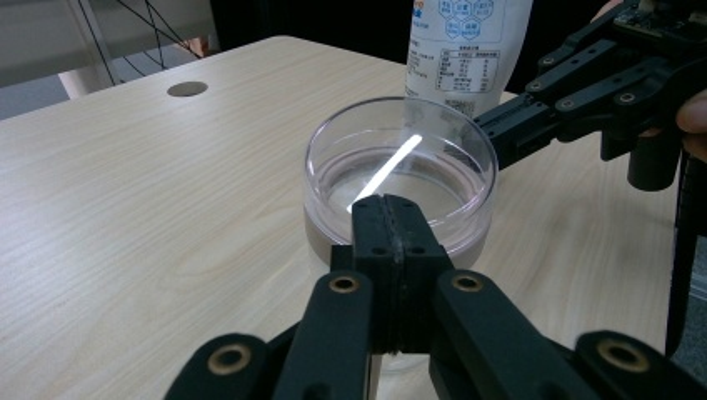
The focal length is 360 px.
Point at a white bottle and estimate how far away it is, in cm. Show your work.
Pixel: (467, 32)
Opposite edges: (408, 48), (516, 60)
Size in pixels = sqrt((516 - 408)^2 + (60 - 48)^2) = 109 px
True size ≈ 7.1 cm
Depth = focal length * true size / size in pixels = 360 * 7.1 / 109 = 23.4 cm
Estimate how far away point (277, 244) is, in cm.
25.7
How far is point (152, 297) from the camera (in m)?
0.22
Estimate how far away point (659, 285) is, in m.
0.23
